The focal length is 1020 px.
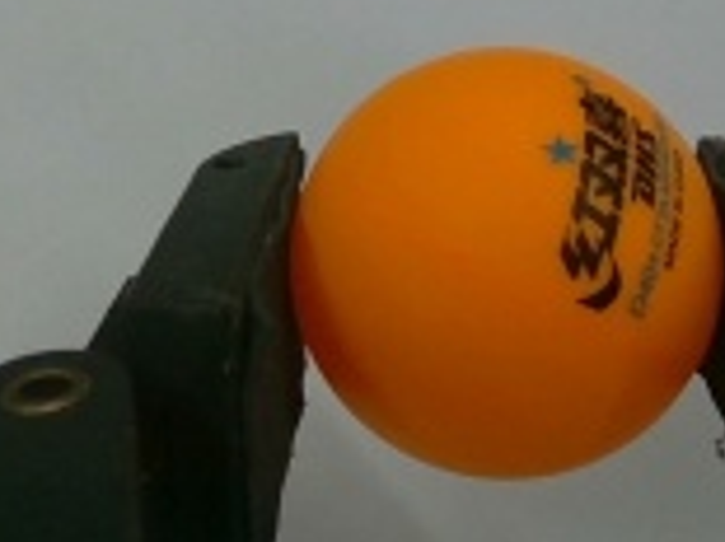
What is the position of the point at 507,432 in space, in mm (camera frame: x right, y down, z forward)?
(10, 11, 72)

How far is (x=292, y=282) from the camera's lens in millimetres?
79

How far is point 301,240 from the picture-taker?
0.08m

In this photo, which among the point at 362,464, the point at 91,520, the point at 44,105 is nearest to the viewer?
the point at 91,520

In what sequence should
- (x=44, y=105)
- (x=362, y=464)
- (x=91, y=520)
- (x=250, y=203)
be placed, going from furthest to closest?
(x=44, y=105) → (x=362, y=464) → (x=250, y=203) → (x=91, y=520)

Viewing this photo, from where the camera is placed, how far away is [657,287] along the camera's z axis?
0.07m

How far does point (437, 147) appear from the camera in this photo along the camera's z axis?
0.229 ft

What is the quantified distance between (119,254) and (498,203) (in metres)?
0.12

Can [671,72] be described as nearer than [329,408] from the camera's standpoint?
No

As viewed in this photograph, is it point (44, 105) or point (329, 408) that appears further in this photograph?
point (44, 105)

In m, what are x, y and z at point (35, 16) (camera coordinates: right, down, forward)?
(-0.062, -0.049, 0.193)

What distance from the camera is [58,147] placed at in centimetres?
18.2

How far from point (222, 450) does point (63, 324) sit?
0.347 feet

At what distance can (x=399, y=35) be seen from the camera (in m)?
0.19

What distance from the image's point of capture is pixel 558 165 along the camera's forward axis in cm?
6.8

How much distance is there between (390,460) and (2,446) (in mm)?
102

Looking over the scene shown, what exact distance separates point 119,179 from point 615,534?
0.330ft

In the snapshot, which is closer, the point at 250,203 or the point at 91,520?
the point at 91,520

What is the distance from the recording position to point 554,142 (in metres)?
0.07

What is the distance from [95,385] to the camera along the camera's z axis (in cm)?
6.7

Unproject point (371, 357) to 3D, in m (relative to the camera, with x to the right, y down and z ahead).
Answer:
(0.001, 0.006, 0.073)

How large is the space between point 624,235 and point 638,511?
3.98 inches

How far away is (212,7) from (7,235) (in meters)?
0.06
